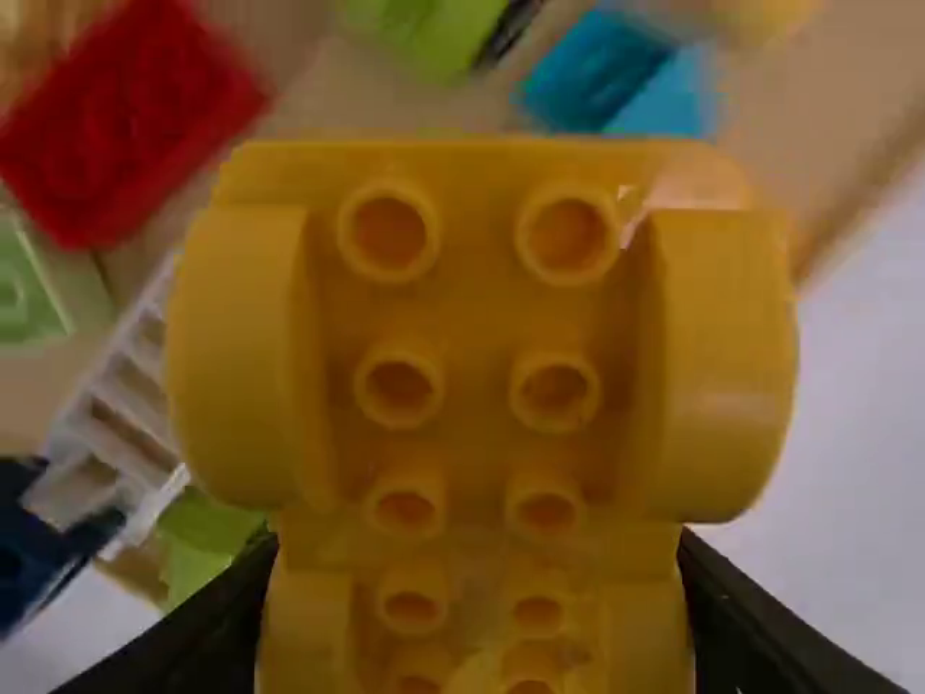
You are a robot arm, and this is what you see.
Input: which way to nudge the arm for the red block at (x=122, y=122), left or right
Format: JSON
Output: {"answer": "left"}
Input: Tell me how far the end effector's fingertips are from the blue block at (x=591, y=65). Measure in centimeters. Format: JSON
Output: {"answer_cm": 11.4}
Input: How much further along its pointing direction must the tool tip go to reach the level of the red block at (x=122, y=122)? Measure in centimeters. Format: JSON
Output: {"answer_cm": 8.0}
